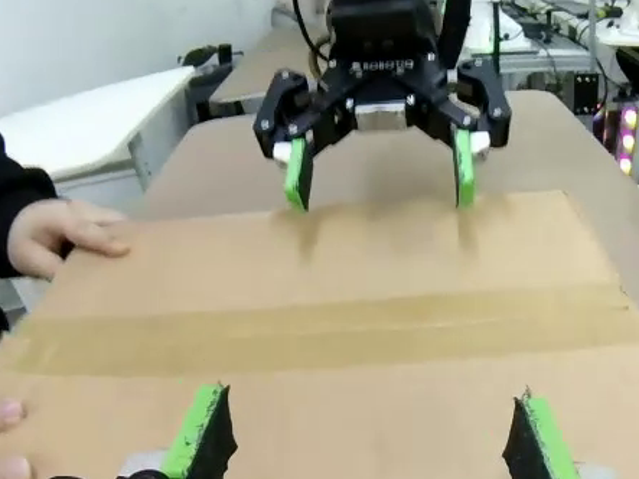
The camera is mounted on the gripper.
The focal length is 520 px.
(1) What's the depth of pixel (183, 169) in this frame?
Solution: roughly 28.1 inches
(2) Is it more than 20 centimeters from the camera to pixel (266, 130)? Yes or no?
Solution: yes
